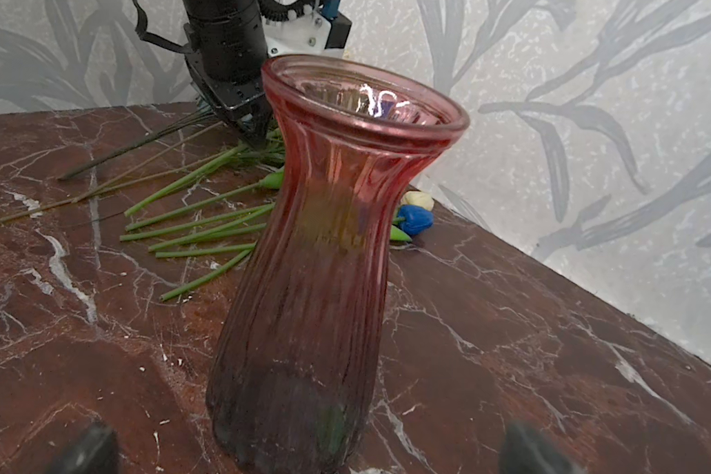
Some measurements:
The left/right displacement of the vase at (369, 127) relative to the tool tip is 27mm right.
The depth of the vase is 180mm.
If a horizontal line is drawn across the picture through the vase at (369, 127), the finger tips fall below it.
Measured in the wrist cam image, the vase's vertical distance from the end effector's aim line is 23mm up.
